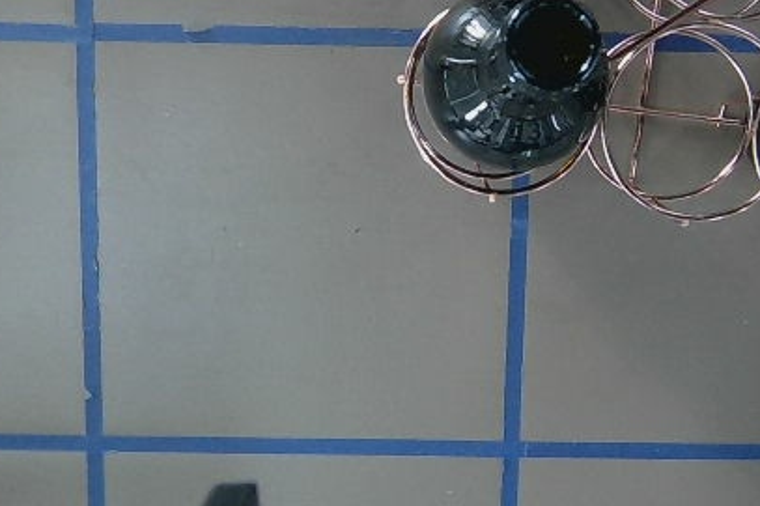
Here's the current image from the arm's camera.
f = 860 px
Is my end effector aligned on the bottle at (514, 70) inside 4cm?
No

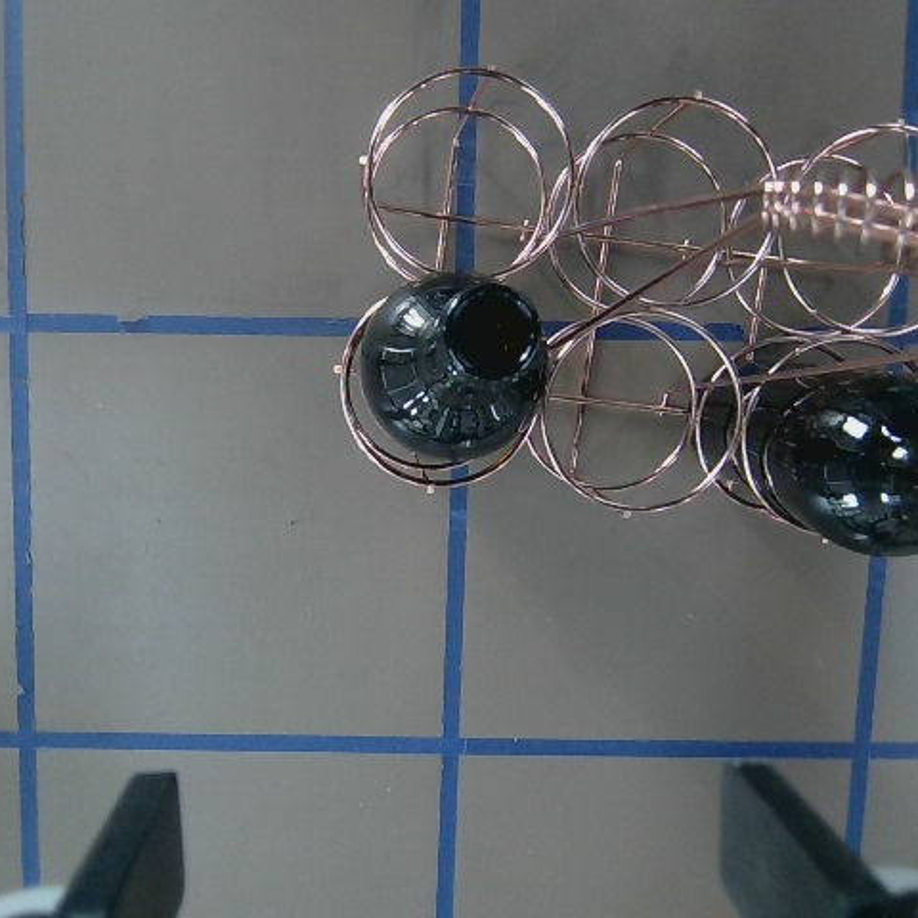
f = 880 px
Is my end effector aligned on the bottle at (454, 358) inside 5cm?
No

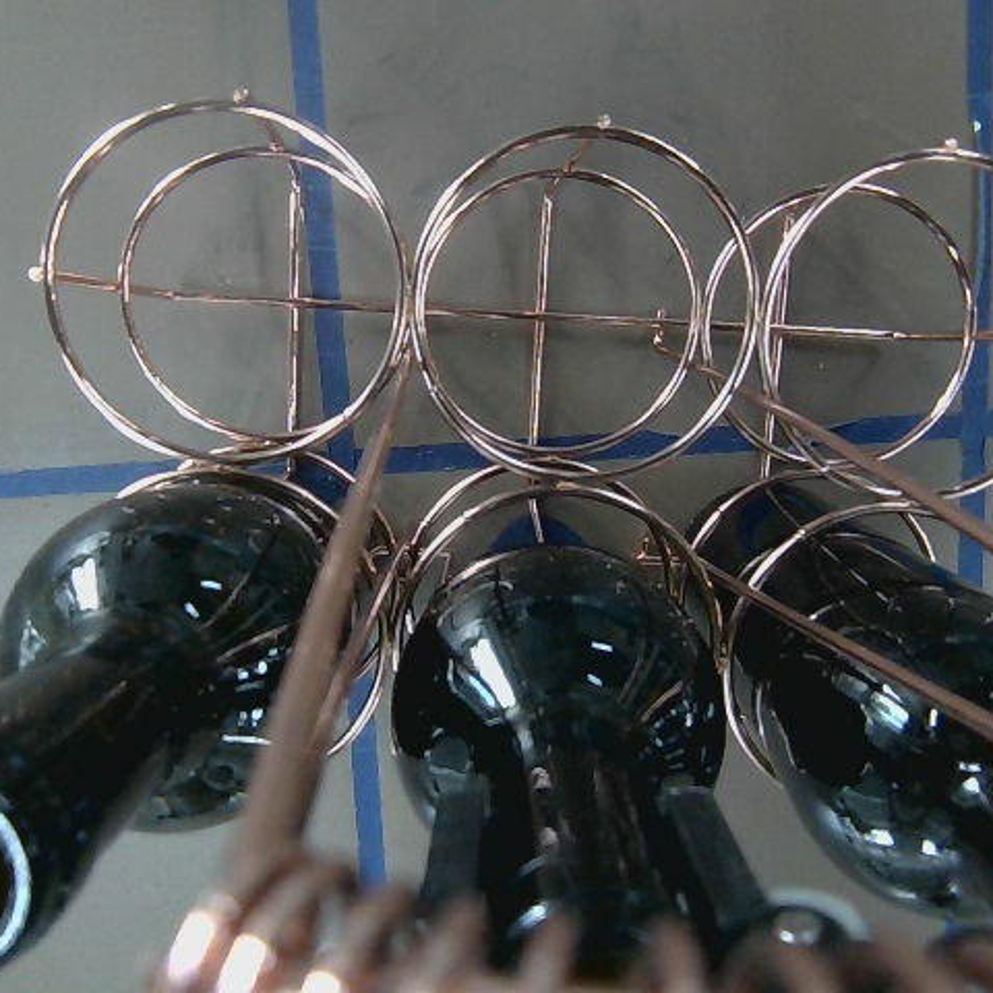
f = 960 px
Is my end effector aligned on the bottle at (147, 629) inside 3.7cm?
No

